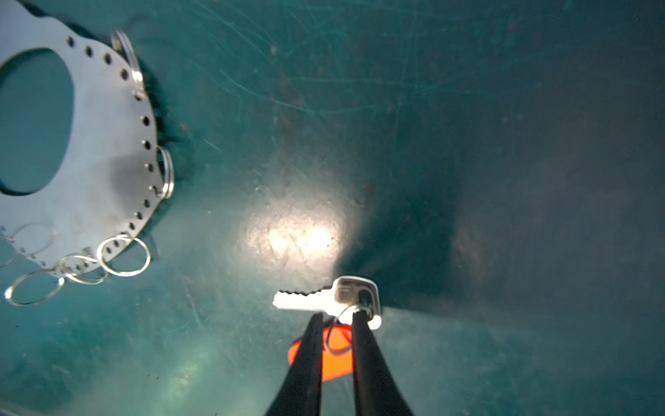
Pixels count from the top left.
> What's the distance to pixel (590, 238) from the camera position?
roughly 77 mm
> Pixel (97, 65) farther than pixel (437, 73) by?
roughly 27 mm
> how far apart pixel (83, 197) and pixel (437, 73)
roughly 184 mm
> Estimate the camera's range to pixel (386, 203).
roughly 89 mm
